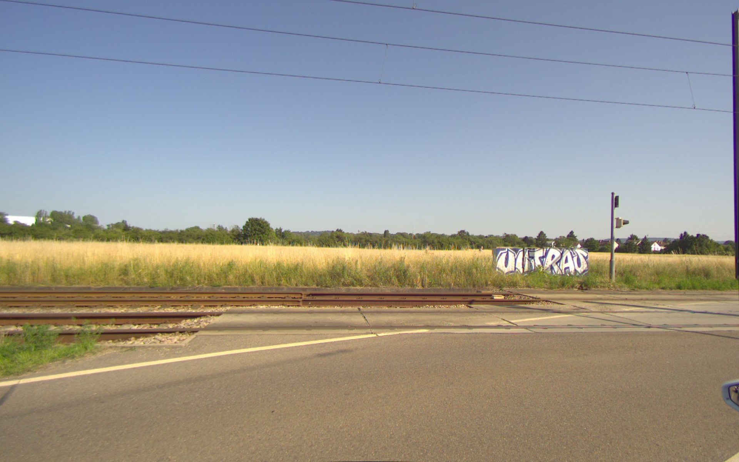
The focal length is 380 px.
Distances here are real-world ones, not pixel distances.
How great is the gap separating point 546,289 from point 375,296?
5445 millimetres

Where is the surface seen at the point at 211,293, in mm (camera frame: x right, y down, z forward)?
(-4268, 1514, 10082)

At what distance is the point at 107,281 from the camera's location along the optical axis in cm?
1084

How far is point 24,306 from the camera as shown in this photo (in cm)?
674

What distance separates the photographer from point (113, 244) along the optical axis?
13073mm

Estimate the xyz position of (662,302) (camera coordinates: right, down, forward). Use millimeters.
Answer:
(6922, 1562, 9047)

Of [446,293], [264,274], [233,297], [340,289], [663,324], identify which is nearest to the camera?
[663,324]

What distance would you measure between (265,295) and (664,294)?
11020 millimetres

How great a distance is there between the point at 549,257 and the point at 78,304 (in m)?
15.3

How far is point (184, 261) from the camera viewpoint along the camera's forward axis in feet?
38.5

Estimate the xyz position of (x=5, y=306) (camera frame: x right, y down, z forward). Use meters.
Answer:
(-6.42, 1.22, 6.63)

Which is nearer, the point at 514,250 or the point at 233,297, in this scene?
the point at 233,297

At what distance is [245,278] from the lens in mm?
11563

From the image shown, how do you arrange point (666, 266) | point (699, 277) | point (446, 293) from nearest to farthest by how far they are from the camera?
1. point (446, 293)
2. point (699, 277)
3. point (666, 266)

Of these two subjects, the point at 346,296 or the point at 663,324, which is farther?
the point at 346,296

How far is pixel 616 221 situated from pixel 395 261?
816cm

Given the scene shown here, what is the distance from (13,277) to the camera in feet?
35.1

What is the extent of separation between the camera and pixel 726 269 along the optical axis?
1669 centimetres

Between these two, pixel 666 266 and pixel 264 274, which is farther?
pixel 666 266

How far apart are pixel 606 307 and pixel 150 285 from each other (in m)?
11.7

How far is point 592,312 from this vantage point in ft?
24.3

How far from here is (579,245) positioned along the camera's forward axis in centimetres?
1567

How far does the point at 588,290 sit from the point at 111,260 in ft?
46.4
